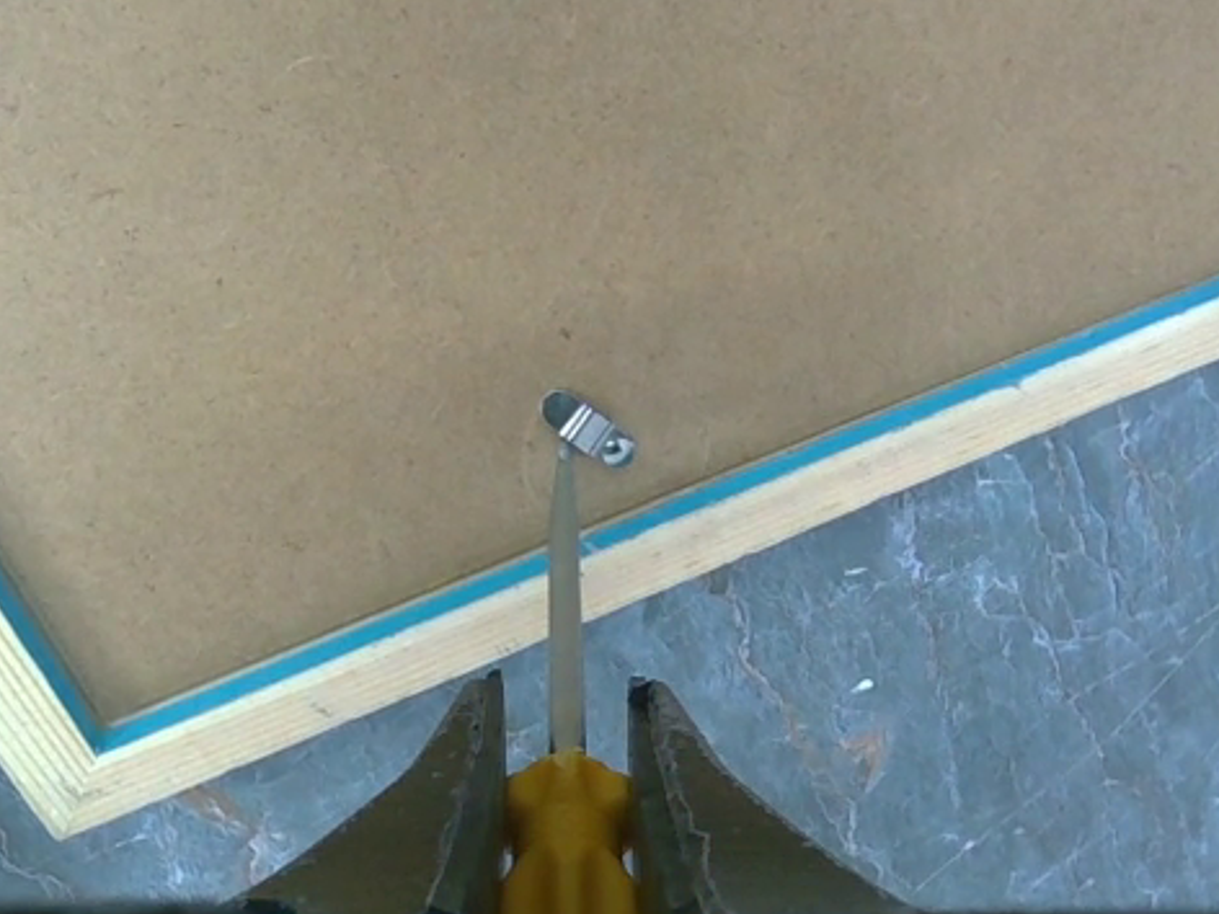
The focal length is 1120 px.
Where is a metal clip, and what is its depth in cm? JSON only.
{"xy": [579, 422], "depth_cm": 22.1}
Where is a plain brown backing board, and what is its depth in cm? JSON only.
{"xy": [231, 213], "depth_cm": 18.7}
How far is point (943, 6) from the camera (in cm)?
20.7
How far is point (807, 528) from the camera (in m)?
0.247
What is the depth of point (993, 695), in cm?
29.8
